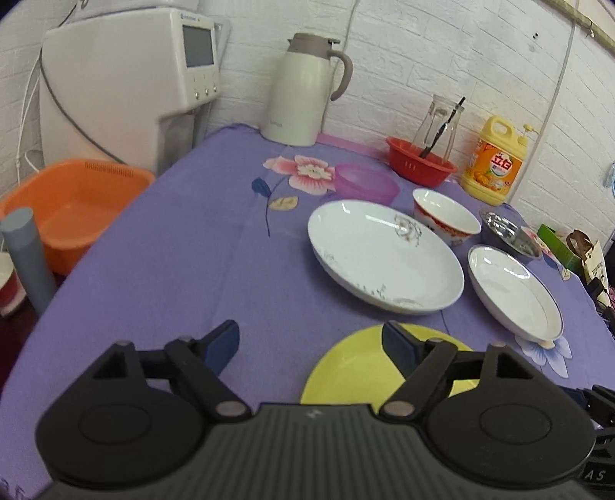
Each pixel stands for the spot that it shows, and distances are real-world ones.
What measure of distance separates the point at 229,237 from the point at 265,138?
1.281 feet

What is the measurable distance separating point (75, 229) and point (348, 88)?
0.725m

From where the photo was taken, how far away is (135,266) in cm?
21.9

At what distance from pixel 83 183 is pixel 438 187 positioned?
0.851 m

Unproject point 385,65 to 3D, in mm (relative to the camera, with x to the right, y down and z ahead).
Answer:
(171, -478, 589)

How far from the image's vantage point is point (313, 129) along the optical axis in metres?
0.596

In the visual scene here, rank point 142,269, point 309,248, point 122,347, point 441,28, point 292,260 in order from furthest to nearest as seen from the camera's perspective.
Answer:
point 441,28 > point 309,248 > point 292,260 > point 142,269 > point 122,347

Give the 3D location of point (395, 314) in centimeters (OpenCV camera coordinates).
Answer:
(7.3, 5.5, 25.9)

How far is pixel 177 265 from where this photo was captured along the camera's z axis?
0.773ft

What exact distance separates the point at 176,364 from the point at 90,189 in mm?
666

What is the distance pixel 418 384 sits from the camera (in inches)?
2.79

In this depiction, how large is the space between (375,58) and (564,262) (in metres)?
0.890

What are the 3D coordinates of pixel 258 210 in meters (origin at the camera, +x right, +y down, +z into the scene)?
(-0.072, -0.056, 0.341)

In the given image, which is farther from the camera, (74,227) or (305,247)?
(74,227)

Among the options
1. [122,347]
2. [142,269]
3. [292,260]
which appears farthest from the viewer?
[292,260]

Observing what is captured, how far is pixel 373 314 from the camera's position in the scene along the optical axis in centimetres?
25.4

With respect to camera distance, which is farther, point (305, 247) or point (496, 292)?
point (496, 292)

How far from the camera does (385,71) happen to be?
60.0cm

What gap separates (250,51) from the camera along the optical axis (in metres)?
0.564

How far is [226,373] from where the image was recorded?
174 millimetres

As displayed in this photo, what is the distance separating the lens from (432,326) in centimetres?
25.9

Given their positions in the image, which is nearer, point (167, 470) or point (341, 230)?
point (167, 470)

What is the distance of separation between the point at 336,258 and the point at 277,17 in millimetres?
630
